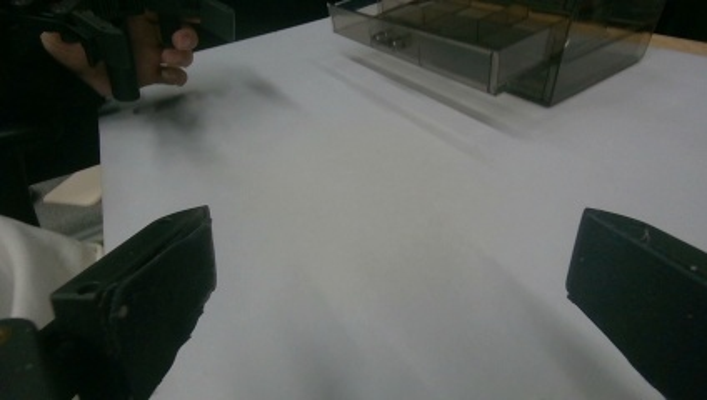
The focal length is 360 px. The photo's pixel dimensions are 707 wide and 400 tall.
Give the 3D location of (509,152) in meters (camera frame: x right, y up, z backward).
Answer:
(0.110, 0.033, -0.255)

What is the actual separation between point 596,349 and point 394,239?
103 millimetres

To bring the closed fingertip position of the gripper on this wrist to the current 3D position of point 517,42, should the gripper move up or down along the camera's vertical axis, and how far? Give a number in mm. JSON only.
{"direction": "up", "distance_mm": 110}

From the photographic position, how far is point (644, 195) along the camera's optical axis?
20.9 cm

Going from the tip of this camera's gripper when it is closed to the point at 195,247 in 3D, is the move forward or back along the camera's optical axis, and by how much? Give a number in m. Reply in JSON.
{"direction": "back", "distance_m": 0.032}

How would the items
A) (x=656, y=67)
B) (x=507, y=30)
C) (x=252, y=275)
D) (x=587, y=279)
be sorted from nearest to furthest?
(x=587, y=279)
(x=252, y=275)
(x=507, y=30)
(x=656, y=67)

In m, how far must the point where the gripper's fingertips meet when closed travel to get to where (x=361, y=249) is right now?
0.092

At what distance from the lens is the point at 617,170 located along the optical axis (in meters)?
0.227

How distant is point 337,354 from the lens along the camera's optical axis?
15.8cm

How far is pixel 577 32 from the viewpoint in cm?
26.1

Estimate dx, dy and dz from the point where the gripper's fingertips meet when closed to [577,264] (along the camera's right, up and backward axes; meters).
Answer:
(0.044, -0.009, 0.028)

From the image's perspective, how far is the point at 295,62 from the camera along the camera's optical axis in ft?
1.434

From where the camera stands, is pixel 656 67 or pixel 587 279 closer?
pixel 587 279

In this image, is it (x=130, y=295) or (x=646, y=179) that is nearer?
(x=130, y=295)

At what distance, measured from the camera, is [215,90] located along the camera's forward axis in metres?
0.399

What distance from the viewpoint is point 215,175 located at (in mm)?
273

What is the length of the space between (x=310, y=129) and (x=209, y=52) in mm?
295

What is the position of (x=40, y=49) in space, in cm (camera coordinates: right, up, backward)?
(-27.2, 13.1, -31.5)

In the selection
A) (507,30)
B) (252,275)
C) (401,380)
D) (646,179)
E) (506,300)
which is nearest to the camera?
(401,380)

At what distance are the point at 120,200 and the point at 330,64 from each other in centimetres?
26.4

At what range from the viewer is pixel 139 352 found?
62 millimetres

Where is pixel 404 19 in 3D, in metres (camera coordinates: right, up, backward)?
(0.056, 0.197, -0.393)

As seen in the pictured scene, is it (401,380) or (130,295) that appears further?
(401,380)

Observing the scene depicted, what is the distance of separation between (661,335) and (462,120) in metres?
0.246

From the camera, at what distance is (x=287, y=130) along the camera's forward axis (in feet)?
1.026

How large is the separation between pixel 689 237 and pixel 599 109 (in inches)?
5.38

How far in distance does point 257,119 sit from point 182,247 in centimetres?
27.8
